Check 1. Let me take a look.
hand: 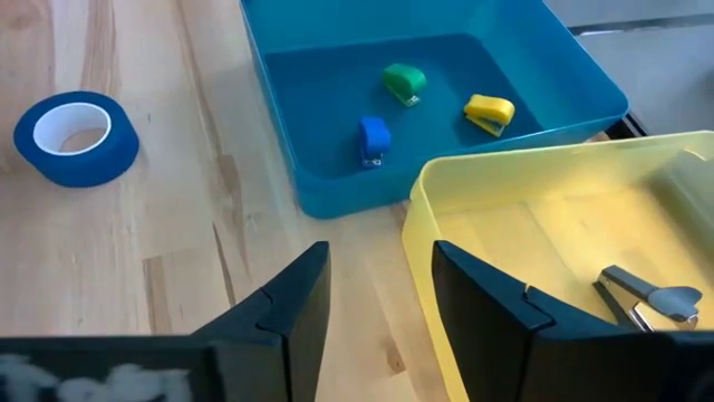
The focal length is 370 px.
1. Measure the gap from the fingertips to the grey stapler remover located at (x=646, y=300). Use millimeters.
209
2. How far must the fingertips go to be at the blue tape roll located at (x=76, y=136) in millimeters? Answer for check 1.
255
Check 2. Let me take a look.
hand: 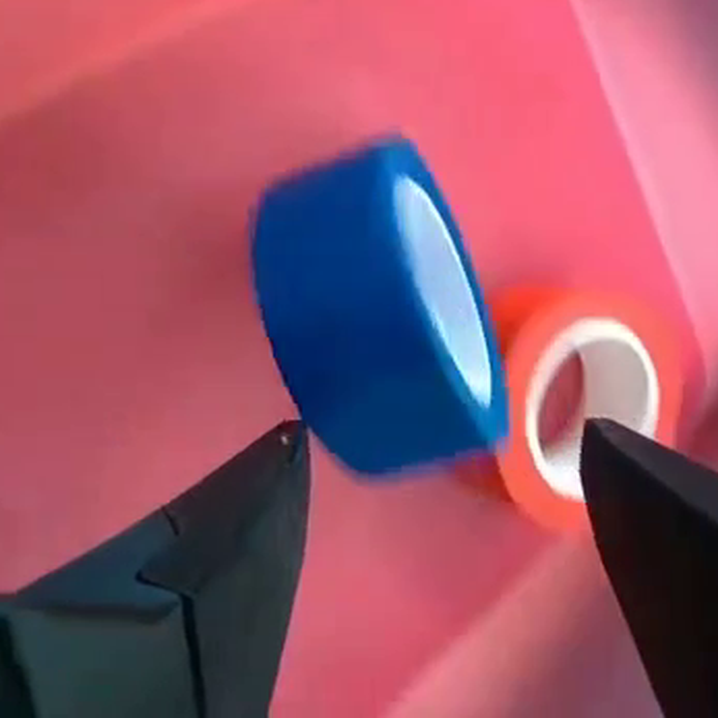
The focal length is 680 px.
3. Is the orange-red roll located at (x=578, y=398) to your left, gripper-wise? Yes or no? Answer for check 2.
no
